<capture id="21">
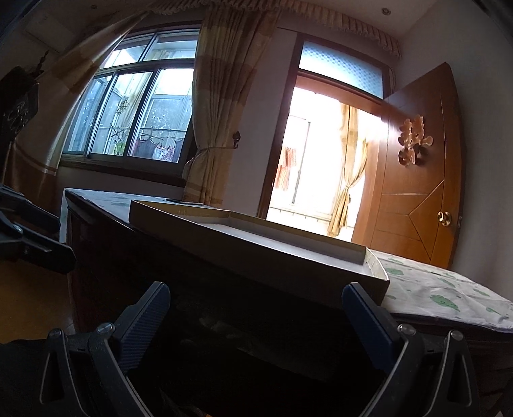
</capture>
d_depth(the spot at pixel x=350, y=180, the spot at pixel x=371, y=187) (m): 1.5
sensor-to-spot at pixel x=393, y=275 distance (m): 0.3
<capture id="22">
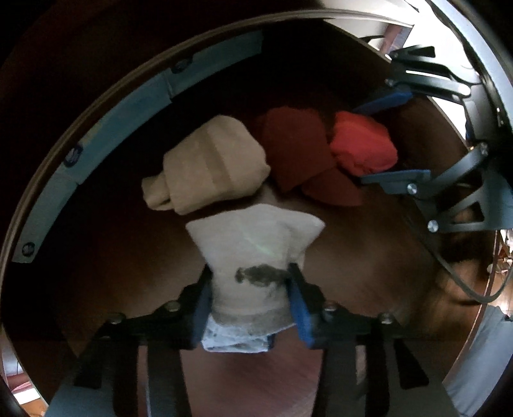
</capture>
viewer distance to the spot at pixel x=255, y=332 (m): 0.1
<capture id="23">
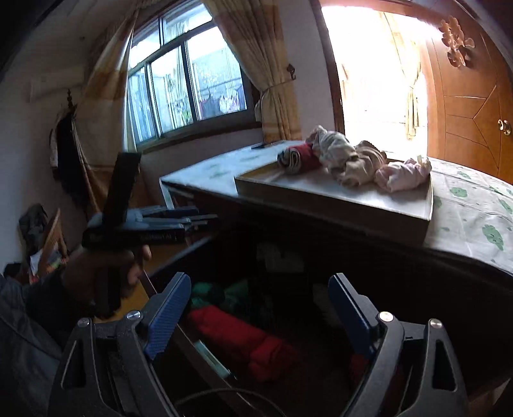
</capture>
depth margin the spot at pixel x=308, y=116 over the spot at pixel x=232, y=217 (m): 0.8
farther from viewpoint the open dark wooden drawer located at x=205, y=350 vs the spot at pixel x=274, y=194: spot at pixel x=274, y=194
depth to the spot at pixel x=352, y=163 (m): 0.3
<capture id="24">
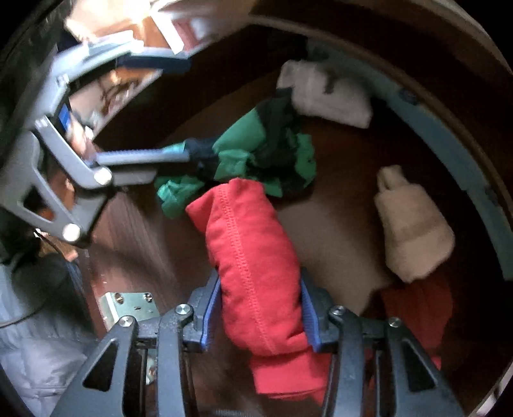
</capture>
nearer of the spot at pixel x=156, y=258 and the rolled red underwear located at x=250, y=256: rolled red underwear located at x=250, y=256
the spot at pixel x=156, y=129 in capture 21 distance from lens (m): 1.4
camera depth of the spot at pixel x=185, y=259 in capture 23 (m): 0.3
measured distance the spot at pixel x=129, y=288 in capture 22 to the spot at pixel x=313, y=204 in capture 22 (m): 0.2
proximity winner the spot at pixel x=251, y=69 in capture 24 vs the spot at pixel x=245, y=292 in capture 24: spot at pixel x=245, y=292 in capture 24
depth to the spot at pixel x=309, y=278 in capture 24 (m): 0.1
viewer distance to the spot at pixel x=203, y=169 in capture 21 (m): 1.2
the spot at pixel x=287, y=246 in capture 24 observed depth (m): 0.1
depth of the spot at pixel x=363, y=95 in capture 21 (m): 1.3
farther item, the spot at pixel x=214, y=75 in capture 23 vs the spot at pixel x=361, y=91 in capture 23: spot at pixel x=361, y=91 in capture 23
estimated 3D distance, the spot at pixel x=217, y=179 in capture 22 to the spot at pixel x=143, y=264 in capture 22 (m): 0.1
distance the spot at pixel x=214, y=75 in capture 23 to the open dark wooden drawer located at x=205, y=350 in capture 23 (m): 1.7
